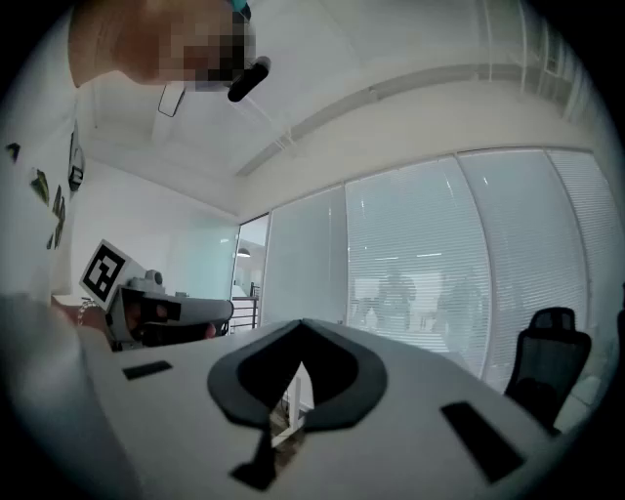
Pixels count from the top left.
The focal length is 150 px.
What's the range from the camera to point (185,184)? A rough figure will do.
Roughly 2.0 m from the viewpoint.

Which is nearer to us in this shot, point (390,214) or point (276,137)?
Point (390,214), I think.

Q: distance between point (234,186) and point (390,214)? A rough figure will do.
~3.0 m

